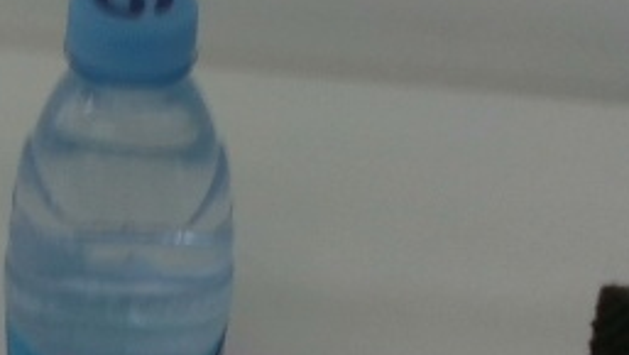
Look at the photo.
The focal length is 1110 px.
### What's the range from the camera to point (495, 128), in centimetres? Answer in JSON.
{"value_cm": 53.2}

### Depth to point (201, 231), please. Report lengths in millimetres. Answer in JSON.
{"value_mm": 277}

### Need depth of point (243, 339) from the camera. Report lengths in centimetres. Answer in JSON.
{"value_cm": 39.5}

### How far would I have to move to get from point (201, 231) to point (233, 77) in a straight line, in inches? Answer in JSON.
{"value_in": 10.0}

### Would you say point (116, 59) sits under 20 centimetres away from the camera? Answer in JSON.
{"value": false}

